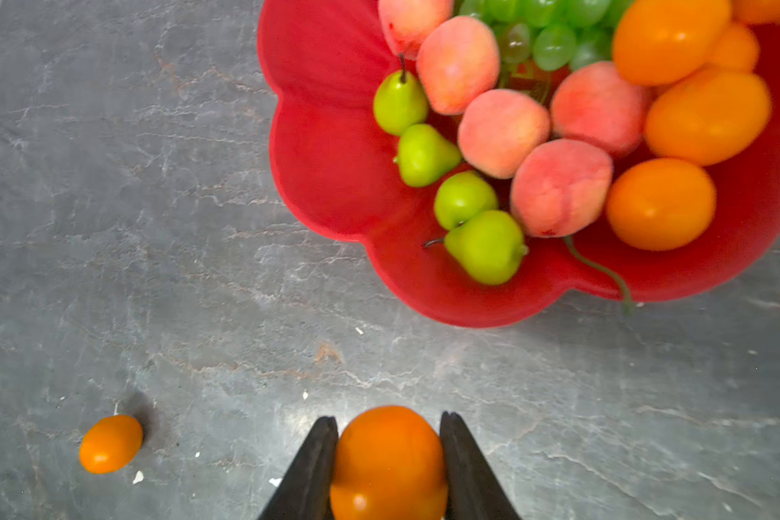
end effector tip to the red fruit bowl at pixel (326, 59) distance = 0.187 m
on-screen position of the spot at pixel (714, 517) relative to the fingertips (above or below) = below
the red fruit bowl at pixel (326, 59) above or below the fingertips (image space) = above
